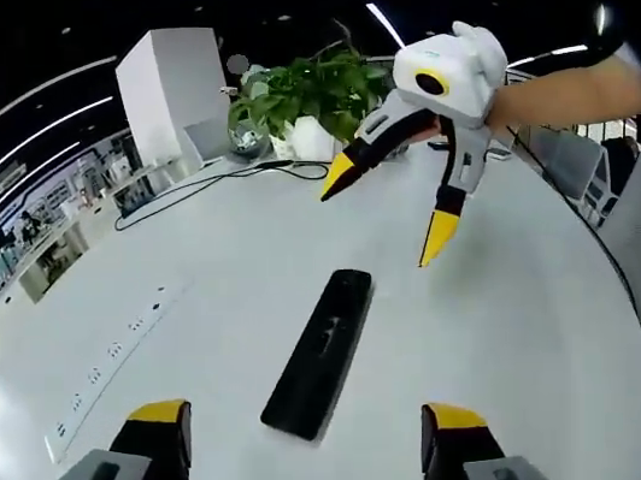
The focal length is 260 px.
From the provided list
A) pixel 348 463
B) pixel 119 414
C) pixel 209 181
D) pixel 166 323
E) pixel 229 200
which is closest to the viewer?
pixel 348 463

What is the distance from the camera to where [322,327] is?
18.8cm

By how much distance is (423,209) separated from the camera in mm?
344

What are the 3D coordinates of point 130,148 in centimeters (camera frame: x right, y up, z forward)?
(-325.4, 175.9, 335.3)

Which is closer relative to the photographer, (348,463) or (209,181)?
(348,463)

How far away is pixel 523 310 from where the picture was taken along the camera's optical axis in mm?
172

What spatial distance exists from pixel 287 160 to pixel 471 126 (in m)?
0.532

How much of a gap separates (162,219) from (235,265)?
35.6cm

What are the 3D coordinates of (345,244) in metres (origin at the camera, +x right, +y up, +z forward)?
(0.029, -0.005, 0.298)

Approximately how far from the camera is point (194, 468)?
0.103m

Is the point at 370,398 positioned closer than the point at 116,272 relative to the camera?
Yes

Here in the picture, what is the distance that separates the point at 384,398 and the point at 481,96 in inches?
8.65

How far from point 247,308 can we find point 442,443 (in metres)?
0.208

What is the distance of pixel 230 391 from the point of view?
158 millimetres

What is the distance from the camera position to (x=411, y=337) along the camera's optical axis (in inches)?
7.03

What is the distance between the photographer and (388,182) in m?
0.447

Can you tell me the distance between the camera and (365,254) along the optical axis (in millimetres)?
276

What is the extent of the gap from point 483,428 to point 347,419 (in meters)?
0.096

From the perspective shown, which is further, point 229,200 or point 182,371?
point 229,200

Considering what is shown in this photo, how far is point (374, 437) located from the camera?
118 mm

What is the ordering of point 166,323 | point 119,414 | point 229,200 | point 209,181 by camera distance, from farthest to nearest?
point 209,181 > point 229,200 > point 166,323 > point 119,414

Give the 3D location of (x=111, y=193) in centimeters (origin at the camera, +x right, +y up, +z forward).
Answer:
(-206.9, 56.6, 189.5)

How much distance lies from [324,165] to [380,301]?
0.441 m
